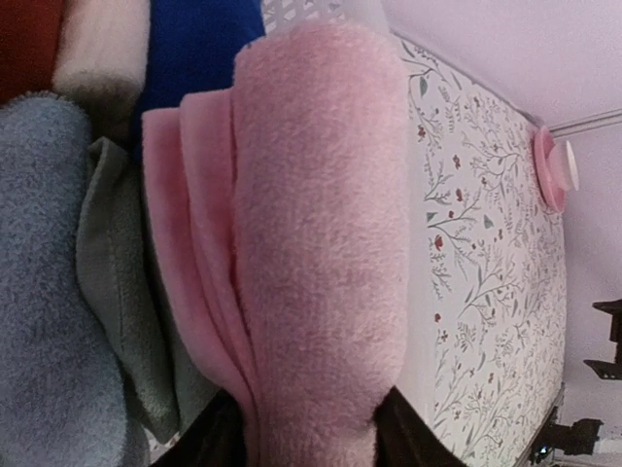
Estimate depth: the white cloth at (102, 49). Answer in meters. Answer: Looks like 0.093 meters.
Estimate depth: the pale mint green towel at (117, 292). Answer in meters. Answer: Looks like 0.096 meters.
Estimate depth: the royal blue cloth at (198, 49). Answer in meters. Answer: Looks like 0.115 meters.
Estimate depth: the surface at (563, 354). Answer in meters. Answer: Looks like 0.674 meters.
